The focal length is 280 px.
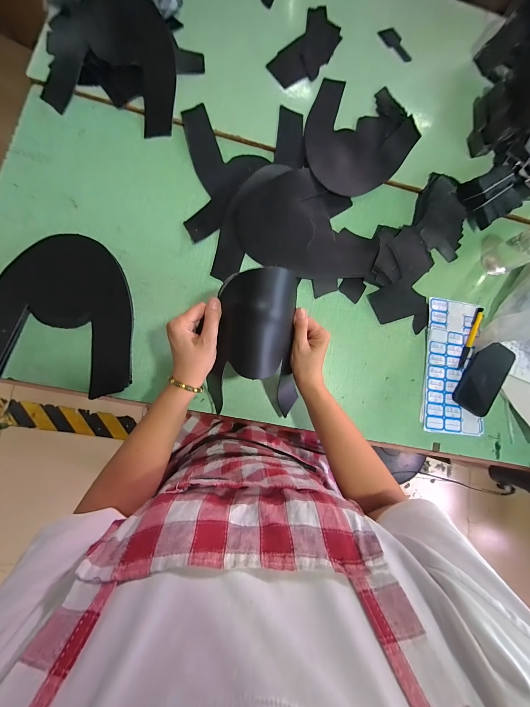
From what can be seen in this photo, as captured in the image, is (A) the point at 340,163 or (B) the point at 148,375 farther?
(A) the point at 340,163

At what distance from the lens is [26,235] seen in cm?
46.1

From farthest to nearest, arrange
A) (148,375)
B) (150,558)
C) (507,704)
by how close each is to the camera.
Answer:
(148,375), (150,558), (507,704)

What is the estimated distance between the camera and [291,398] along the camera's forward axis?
487mm

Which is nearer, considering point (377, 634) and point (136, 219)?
point (377, 634)

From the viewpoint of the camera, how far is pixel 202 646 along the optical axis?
0.167 m

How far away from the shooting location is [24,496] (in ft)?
3.535

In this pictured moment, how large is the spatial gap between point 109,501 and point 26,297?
34.7 cm

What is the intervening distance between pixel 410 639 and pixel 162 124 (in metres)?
0.759

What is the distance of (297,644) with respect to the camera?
16.6 cm

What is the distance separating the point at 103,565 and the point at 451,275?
0.708m

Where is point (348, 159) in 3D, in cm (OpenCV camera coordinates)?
(16.7, -39.1, 56.2)

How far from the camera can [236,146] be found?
1.787ft

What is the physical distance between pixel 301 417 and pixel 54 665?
38.9 centimetres

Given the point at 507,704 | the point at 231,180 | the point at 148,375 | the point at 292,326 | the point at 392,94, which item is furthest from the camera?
the point at 392,94

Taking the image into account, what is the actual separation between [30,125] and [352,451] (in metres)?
0.768

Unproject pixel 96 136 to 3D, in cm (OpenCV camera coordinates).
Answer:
(-30.8, -39.7, 51.0)

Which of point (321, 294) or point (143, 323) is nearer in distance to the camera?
point (143, 323)

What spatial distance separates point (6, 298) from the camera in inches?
17.26

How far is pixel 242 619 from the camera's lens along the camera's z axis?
17.8cm

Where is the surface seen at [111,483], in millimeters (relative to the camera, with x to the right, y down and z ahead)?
(-189, 160, 344)

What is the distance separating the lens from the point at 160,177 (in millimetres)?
517

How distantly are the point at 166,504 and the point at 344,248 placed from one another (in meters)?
0.511
